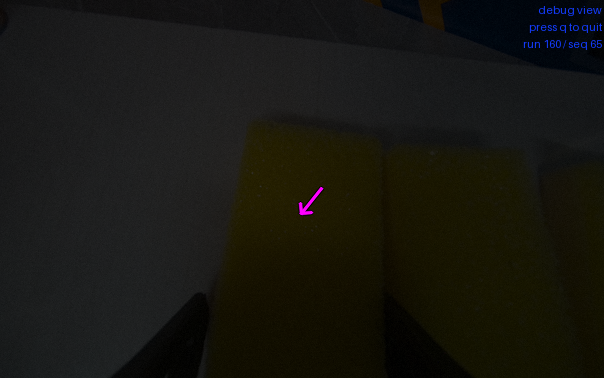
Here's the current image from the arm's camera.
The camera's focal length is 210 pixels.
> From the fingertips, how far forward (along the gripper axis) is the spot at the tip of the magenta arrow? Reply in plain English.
In the gripper's forward direction, the gap from the tips to the spot at the tip of the magenta arrow measures 1.2 centimeters.
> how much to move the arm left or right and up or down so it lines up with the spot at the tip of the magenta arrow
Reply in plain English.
Before approaching the spot at the tip of the magenta arrow, the arm must first move 0.4 centimeters right and 3.7 centimeters up.
